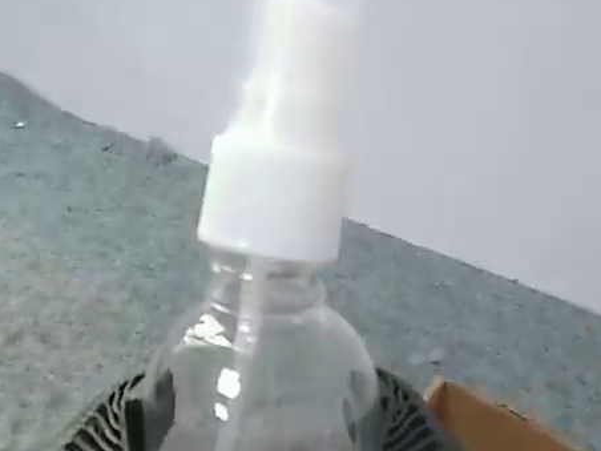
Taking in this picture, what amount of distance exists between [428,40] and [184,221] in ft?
0.828

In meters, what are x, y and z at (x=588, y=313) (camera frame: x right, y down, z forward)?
(0.243, 0.075, 0.512)

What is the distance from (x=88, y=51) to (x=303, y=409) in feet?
2.084

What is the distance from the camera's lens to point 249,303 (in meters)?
0.108

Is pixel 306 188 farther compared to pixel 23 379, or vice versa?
pixel 23 379

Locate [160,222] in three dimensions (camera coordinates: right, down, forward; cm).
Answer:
(-12.0, -0.2, 51.3)

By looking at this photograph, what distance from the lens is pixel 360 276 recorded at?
0.522 meters

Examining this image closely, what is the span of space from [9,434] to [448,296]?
348mm

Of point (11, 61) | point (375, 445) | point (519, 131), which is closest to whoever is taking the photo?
point (375, 445)

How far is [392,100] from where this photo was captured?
1.766ft

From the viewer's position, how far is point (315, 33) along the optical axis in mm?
105

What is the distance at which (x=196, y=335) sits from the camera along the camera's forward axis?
0.111 m

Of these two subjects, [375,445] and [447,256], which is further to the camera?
[447,256]

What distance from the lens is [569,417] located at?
0.420m

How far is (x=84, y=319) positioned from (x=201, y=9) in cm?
31.5

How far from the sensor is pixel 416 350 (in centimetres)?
46.1

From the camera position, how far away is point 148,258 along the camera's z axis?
47.5 centimetres

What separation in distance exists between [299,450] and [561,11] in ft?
1.420

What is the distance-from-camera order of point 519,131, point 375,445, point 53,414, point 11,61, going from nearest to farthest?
point 375,445, point 53,414, point 519,131, point 11,61

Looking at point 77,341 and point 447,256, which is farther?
point 447,256

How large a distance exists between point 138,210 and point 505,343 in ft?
1.068

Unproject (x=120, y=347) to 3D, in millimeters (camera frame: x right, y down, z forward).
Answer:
(-123, 84, 404)

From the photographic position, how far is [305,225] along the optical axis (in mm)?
105
